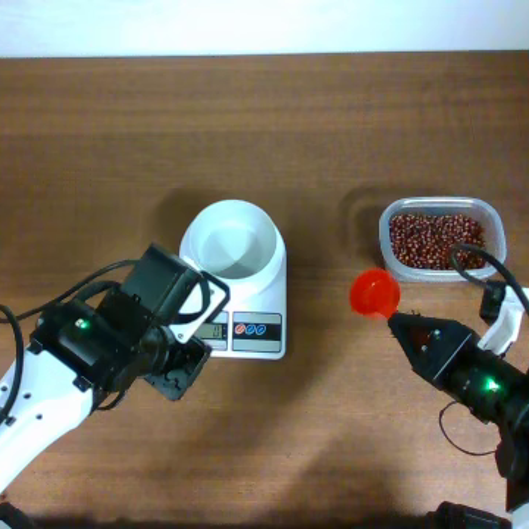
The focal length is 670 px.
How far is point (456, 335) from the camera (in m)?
0.651
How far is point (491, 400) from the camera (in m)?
0.633
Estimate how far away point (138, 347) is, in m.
0.551
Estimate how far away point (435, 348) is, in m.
0.686
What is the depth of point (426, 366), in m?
0.660
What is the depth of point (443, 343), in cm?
68.4
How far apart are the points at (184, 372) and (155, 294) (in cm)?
13.8
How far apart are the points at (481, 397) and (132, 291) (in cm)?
34.9
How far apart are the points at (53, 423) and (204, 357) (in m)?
0.220
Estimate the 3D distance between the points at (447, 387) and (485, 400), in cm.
4.2
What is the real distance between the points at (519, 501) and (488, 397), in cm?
11.2
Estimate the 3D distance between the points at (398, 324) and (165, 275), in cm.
30.7
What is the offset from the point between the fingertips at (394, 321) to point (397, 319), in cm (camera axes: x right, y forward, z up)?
0.1, -0.6, 0.2
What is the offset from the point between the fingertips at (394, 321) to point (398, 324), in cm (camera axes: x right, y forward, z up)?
0.2, -1.0, -0.2
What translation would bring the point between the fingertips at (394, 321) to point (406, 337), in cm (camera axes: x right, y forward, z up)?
0.5, -2.4, -1.5
